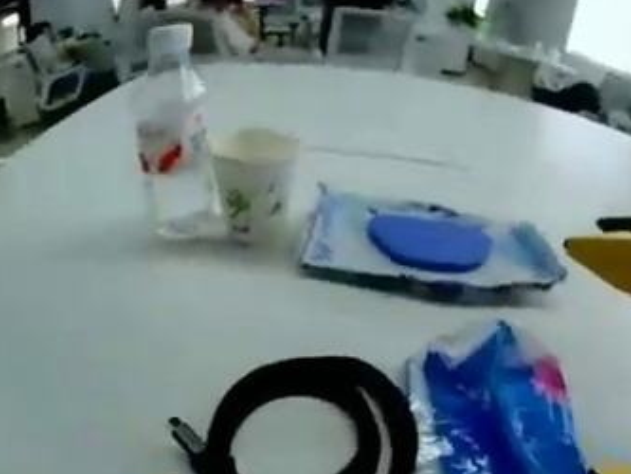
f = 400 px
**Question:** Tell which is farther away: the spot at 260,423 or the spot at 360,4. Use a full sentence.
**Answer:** Of the spot at 260,423 and the spot at 360,4, the more distant from the viewpoint is the spot at 360,4.

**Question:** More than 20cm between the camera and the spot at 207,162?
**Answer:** yes

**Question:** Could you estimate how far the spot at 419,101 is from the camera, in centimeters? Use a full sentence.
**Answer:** The spot at 419,101 is at a depth of 76.5cm.

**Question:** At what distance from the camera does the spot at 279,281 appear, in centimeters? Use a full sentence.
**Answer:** The z-distance from the camera to the spot at 279,281 is 29.6cm.

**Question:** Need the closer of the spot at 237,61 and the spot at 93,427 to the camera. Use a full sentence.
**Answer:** Of the two, the spot at 237,61 and the spot at 93,427, the one nearest the camera is the spot at 93,427.

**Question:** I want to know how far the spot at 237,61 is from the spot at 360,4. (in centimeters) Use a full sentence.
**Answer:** Measured point to point, the spot at 237,61 and the spot at 360,4 are 84.1cm apart.

